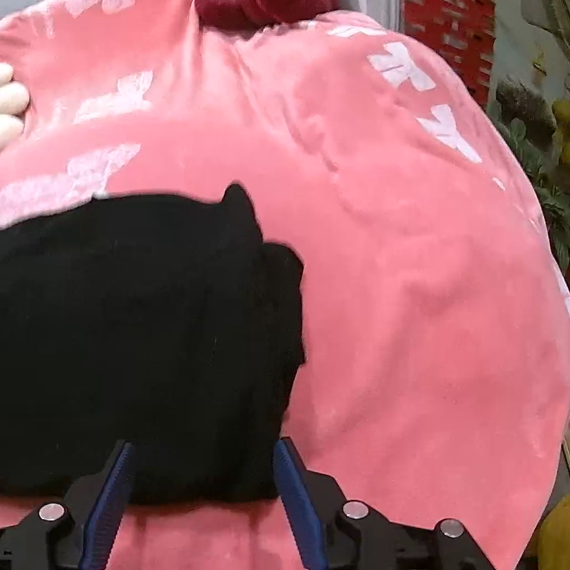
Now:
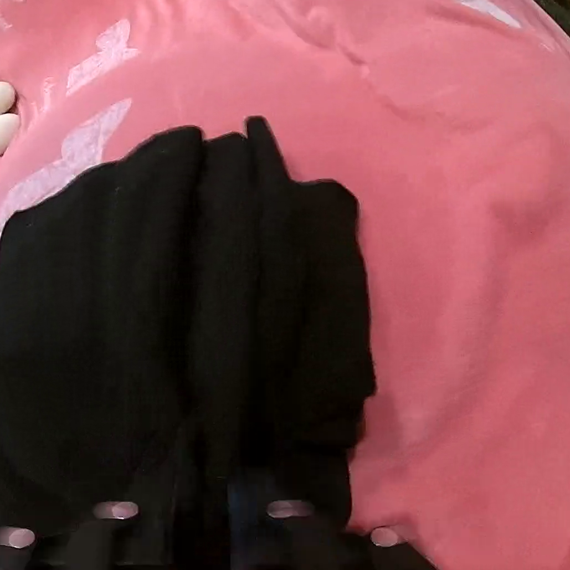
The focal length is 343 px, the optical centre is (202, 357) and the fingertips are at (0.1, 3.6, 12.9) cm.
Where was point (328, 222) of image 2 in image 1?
[282, 276]
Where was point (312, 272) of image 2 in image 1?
[265, 306]
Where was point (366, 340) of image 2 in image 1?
[298, 357]
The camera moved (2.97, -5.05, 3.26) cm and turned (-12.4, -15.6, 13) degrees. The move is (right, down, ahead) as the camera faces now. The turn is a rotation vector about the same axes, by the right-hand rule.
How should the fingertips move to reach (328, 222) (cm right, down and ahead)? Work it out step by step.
Match in image 1: (282, 276)
Lens distortion: too large to triangulate
Estimated depth ≈ 15.6 cm
Right of the camera ≈ 6.4 cm
Down from the camera ≈ -6.9 cm
From the fingertips = (right, down, depth) − fingertips = (6.4, -6.9, 15.6) − (0.1, 3.6, 12.9) = (6.3, -10.5, 2.7) cm
Between the fingers? no
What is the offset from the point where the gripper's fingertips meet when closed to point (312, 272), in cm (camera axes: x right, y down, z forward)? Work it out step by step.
Match in image 1: (265, 306)
Lens distortion: small
Without the rotation = (265, 306) rotated by (12.4, 15.6, -13) degrees = (352, 191)
Disparity in y = 191 − 272 = -81 px
Pixels from centre = 191 − 357 = -166 px
Depth = (focal length × move down − pixels from centre × move ahead) ÷ disparity = (343 × (-5.05) − (-166) × 3.26) ÷ (-81) = (-1732.15 − (-541.16)) ÷ (-81) = -1190.99 ÷ (-81) = 14.7 cm
Right of the camera ≈ 5.0 cm
Down from the camera ≈ -3.9 cm
From the fingertips = (right, down, depth) − fingertips = (5.0, -3.9, 14.7) − (0.1, 3.6, 12.9) = (4.9, -7.5, 1.8) cm
Between the fingers? no
